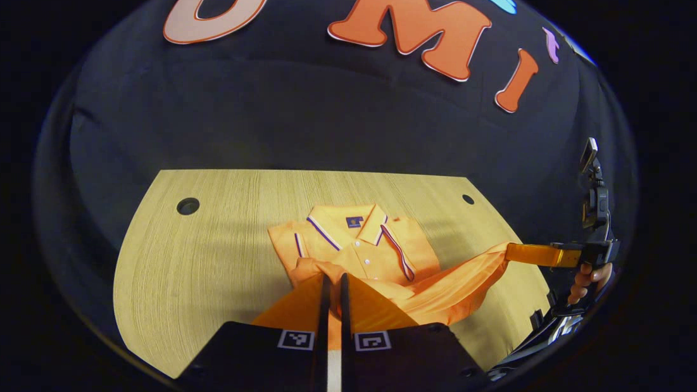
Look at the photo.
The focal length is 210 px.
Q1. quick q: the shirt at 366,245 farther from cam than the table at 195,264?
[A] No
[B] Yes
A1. [B]

